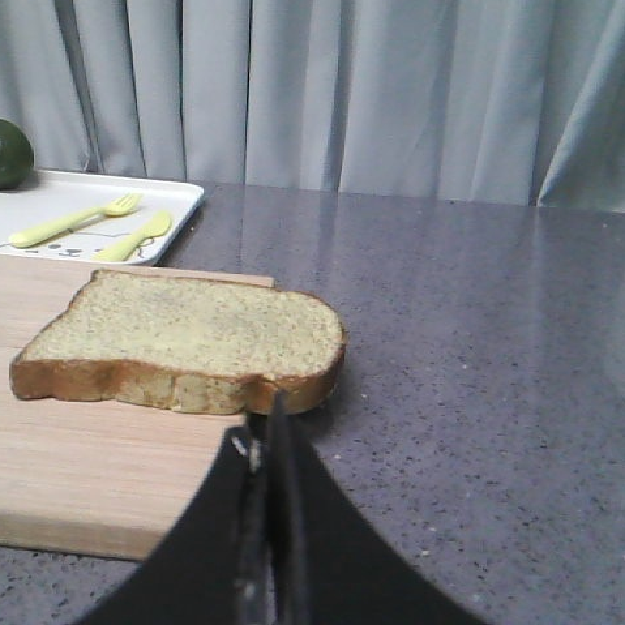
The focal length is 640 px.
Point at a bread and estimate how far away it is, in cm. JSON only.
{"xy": [174, 343], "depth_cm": 29.5}
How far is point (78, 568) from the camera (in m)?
0.215
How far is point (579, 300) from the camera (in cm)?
47.5
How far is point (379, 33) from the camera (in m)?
0.658
